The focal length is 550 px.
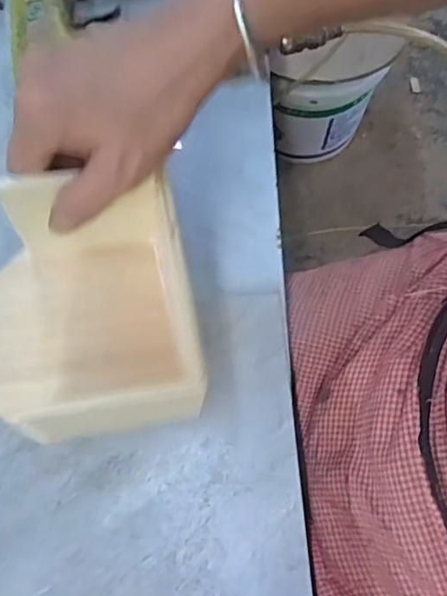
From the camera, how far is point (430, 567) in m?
0.321

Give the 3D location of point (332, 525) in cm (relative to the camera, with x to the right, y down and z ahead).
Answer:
(8.1, 16.7, 38.7)

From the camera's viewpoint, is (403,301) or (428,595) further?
(403,301)

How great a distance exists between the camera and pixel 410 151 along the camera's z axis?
1187mm

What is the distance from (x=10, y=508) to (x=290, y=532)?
0.178 meters

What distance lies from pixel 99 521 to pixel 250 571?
101 millimetres

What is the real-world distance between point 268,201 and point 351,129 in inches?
30.88

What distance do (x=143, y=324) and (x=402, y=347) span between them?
17.9 cm

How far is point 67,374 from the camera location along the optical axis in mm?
322

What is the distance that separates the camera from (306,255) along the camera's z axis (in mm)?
1124

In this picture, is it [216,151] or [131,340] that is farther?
[216,151]

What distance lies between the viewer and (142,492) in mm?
354

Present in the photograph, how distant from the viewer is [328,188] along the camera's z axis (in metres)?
1.151

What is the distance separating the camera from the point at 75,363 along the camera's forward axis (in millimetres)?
325

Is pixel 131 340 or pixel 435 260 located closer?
pixel 131 340

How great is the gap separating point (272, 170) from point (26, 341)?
0.705 feet

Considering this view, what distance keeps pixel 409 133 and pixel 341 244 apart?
32.7cm

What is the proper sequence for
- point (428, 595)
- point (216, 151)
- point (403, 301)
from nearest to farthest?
point (428, 595), point (403, 301), point (216, 151)

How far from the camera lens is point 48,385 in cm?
31.8

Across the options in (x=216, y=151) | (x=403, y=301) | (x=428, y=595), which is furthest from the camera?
(x=216, y=151)

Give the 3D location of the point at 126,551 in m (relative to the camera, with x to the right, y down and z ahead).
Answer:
(-0.059, 0.161, 0.344)

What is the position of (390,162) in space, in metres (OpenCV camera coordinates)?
(0.364, -0.288, 1.180)

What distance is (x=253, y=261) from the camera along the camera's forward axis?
0.400 meters
